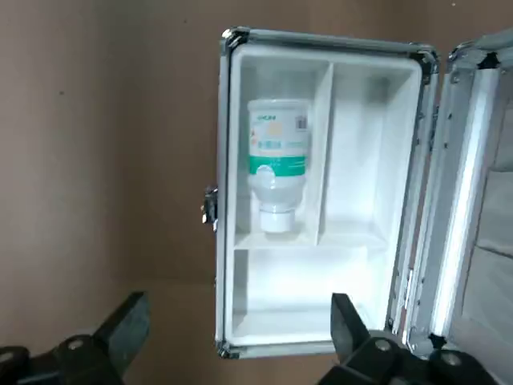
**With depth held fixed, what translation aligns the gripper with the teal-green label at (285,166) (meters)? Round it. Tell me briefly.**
About 0.03 meters right and 0.06 meters up.

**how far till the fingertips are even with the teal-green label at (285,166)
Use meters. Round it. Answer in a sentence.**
That'd be 0.07 meters.

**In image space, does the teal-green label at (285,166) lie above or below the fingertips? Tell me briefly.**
The teal-green label at (285,166) appears above the fingertips in the shot.

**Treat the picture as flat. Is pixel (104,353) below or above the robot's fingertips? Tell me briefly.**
Pixel (104,353) appears below the robot's fingertips in the picture.

